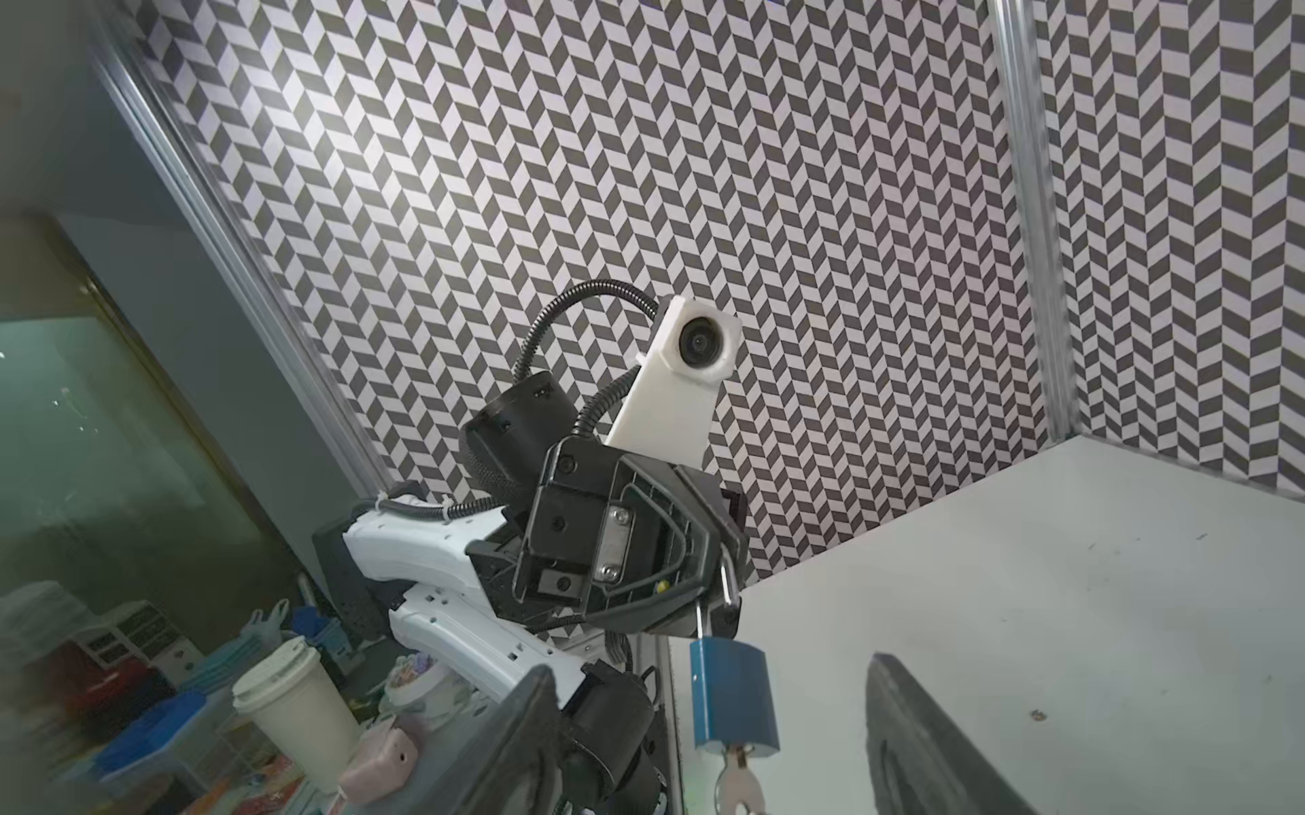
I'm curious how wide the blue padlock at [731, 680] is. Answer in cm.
1.9 centimeters.

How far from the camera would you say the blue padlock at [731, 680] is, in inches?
4.3 inches.

